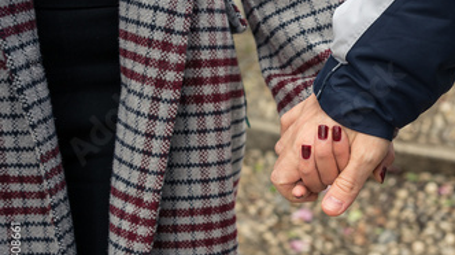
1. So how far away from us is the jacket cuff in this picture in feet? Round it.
4 feet.
